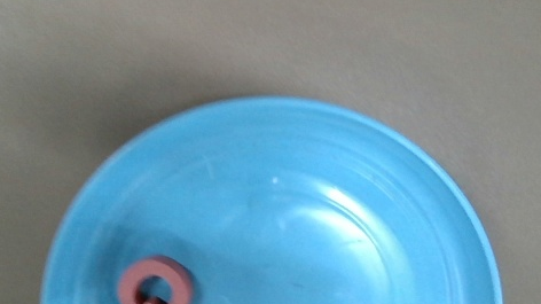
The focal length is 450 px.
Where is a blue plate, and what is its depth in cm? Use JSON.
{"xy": [314, 226], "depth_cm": 19.9}
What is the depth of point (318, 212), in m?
0.20
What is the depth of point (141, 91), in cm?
19.8
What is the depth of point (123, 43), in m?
0.20
